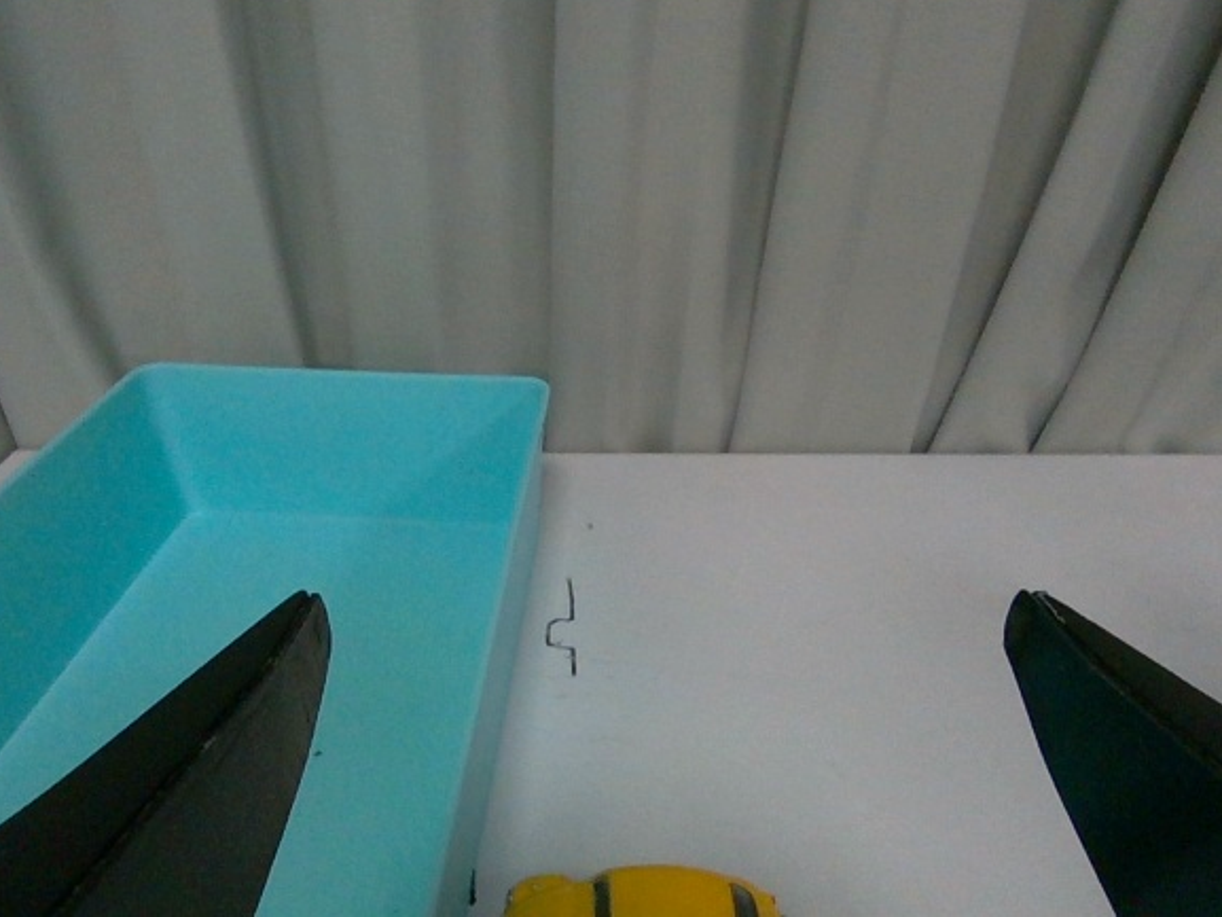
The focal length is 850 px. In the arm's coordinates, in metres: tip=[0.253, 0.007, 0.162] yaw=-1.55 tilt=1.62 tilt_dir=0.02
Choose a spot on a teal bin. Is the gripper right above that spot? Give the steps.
Teal bin: pixel (515, 534)
Spot straight below the gripper: below the picture
Gap right in the picture ≈ -0.033 m
Gap up in the picture ≈ 0.223 m
Picture right, in the arm's axes = (cos(yaw), sin(yaw)) = (cos(-1.55), sin(-1.55)) = (0.021, -1.000)
Picture up, in the arm's axes = (-sin(yaw), cos(yaw)) = (1.000, 0.021)
Move = gap right × picture right + gap up × picture up = -0.033 × (0.021, -1.000) + 0.223 × (1.000, 0.021) = (0.222, 0.038) m
New position = tip + move = (0.253, 0.007) + (0.222, 0.038) = (0.475, 0.045) m
Length of the move = √(0.222² + 0.038²) = 0.225 m
Lined up (within 0.02 m)? 0.225 ≥ 0.02, so no
